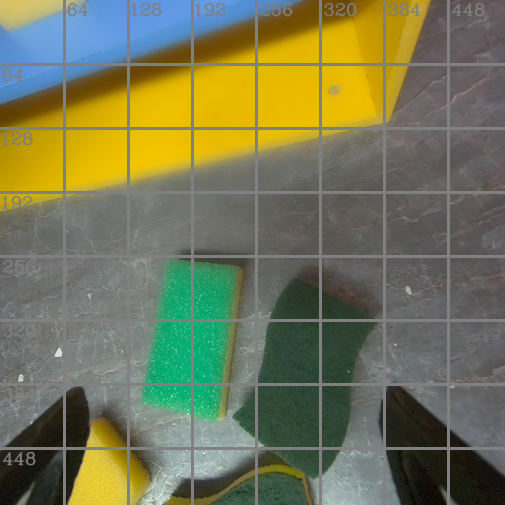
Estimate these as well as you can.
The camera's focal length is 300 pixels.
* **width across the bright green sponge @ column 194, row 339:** 0.069m
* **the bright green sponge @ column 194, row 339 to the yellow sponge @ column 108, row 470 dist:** 0.112m
